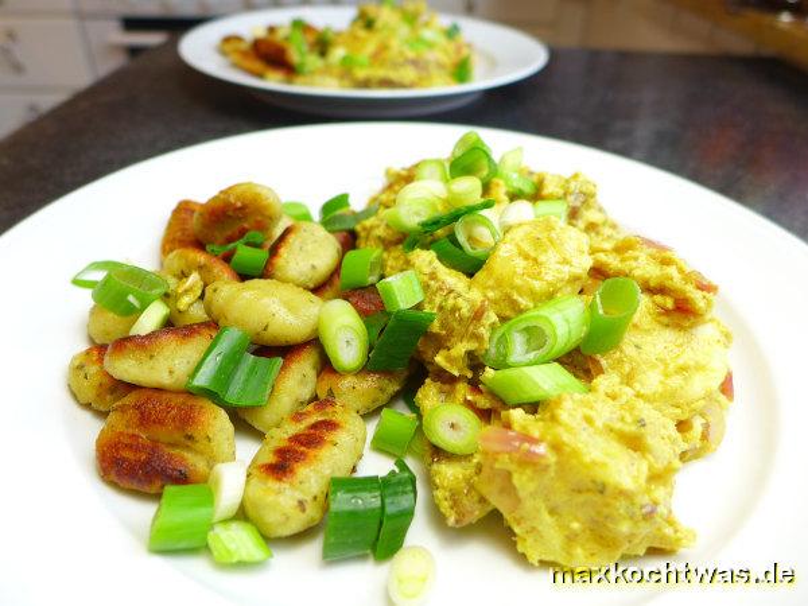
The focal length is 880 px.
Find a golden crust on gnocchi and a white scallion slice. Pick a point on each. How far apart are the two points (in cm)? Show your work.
Golden crust on gnocchi: at (163, 441), depth ≈ 25.0 cm
White scallion slice: at (226, 488), depth ≈ 23.8 cm
Gap across the image ≈ 2.3 cm
Depth gap = 25.0 − 23.8 = 1.2 cm
Straight-line distance = √(gap across the image² + depth gap²) = √(2.3² + 1.2²) = 2.6 cm
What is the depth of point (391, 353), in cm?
27.8
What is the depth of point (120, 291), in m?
0.28
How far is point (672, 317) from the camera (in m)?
0.28
